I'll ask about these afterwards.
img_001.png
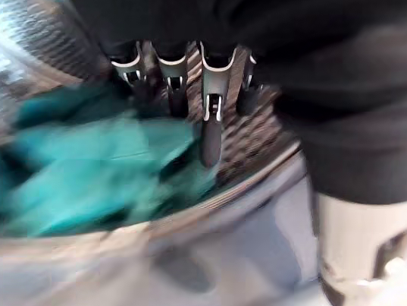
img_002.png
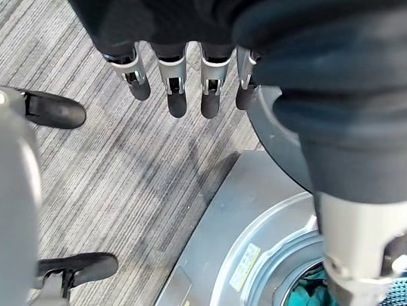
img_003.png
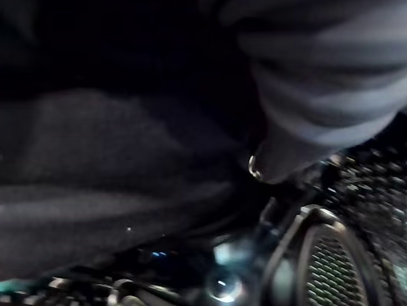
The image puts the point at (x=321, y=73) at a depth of 2.7 inches.
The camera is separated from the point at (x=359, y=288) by 2.6 inches.
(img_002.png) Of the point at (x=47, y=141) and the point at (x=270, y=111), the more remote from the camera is the point at (x=47, y=141).
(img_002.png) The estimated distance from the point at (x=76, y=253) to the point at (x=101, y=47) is 21.7 inches.
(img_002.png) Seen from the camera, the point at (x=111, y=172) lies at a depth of 21.2 inches.
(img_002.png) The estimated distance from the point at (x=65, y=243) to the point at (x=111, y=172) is 7.1 inches.
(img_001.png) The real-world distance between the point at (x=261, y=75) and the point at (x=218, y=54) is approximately 1.3 inches.
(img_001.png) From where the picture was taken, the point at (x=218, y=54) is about 3.8 inches away.
